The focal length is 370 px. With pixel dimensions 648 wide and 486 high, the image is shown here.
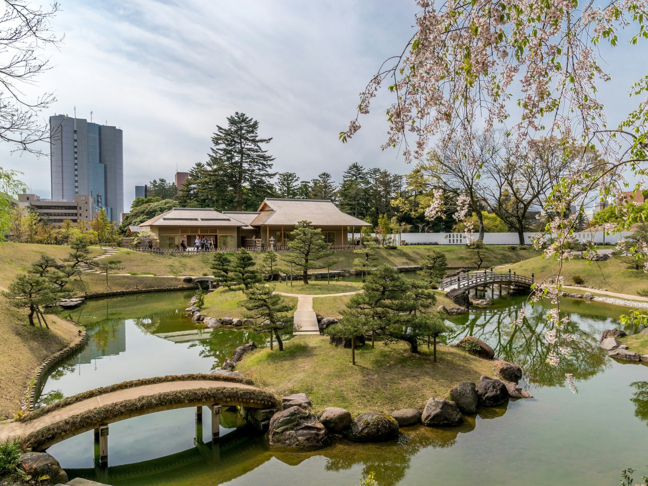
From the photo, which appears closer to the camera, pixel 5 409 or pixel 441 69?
pixel 441 69

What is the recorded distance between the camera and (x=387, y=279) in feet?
31.5

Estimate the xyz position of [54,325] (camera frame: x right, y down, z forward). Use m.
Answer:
(-9.23, 2.82, 12.87)

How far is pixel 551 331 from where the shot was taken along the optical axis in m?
4.26

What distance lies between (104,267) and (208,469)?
19899 millimetres

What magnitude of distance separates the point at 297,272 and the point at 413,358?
1194 centimetres

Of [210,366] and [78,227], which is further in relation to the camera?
[78,227]

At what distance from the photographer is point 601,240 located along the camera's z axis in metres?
33.0

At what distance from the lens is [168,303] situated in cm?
1913

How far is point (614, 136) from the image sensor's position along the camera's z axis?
3.88m

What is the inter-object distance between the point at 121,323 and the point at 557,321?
16.2m

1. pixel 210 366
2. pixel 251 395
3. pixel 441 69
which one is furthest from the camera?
pixel 210 366

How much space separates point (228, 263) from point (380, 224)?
18292mm

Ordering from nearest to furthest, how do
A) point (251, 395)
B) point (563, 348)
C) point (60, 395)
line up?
point (563, 348) < point (251, 395) < point (60, 395)

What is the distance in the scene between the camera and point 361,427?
6688 millimetres

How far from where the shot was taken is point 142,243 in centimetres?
2777

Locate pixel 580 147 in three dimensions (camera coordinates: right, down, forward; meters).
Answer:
(3.31, -1.23, 4.63)

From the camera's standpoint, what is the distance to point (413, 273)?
28034 mm

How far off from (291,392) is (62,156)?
262 feet

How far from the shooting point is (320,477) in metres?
5.70

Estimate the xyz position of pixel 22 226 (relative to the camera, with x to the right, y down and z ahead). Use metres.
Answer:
(-24.15, -1.34, 30.11)

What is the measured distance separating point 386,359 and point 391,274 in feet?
7.22
